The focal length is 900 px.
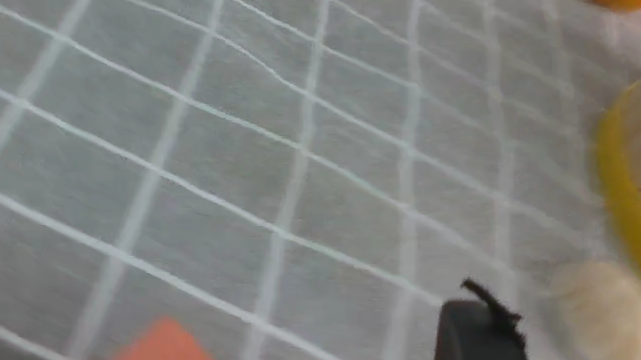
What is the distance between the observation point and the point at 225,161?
1.007 feet

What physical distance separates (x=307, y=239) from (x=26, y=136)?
0.099 meters

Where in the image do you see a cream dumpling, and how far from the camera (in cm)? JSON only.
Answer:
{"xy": [605, 325], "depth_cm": 35.1}

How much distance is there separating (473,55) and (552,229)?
104mm

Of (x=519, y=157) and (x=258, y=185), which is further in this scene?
(x=519, y=157)

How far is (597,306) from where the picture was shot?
354 millimetres

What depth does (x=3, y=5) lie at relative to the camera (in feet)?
0.978

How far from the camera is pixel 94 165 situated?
273 mm

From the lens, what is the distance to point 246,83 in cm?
34.2

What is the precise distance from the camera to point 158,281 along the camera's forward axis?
0.259 metres

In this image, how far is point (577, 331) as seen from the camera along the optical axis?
1.194 feet

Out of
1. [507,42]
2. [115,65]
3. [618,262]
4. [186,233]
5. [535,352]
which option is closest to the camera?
[186,233]

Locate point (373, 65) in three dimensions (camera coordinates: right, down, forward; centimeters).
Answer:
(2.3, -5.1, 40.1)

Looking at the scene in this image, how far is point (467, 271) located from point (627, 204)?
0.121 m

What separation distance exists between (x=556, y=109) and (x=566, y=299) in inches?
5.12

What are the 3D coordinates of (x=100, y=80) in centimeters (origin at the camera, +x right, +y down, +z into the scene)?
(-7.4, -3.4, 30.0)

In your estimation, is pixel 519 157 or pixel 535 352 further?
pixel 519 157

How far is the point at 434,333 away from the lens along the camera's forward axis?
31.3cm
